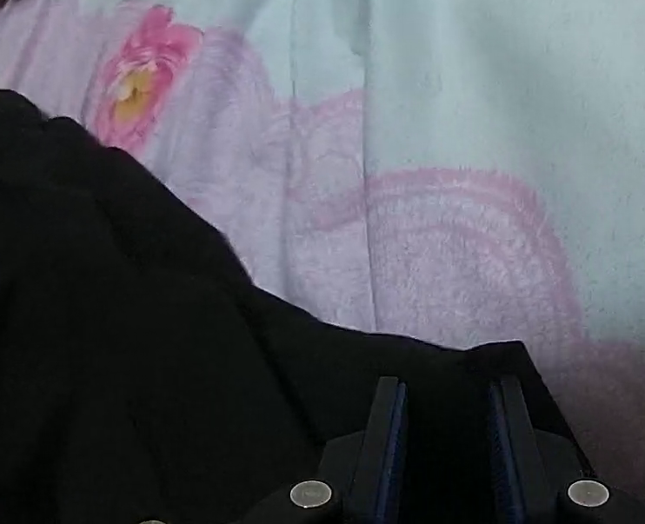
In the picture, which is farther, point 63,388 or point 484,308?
point 63,388

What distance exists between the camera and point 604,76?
0.334 ft

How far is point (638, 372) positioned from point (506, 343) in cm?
2.9

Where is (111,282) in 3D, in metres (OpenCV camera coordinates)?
(-0.066, 0.007, 0.157)

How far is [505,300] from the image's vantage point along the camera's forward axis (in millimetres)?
115

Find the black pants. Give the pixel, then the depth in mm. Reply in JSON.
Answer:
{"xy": [133, 309], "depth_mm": 153}

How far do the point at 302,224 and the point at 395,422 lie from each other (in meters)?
0.074

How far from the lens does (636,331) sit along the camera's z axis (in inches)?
3.76

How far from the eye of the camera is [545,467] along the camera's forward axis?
7.7 centimetres

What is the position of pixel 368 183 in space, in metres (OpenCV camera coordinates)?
(0.012, -0.021, 0.145)

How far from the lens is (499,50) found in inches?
4.74

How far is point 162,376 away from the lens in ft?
0.480

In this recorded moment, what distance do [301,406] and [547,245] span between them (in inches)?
2.79

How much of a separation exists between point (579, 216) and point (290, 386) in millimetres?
81

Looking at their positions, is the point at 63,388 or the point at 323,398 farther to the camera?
the point at 63,388

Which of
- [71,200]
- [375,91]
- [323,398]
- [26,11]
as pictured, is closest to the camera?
[323,398]

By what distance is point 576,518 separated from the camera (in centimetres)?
6.4

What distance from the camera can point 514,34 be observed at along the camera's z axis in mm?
117
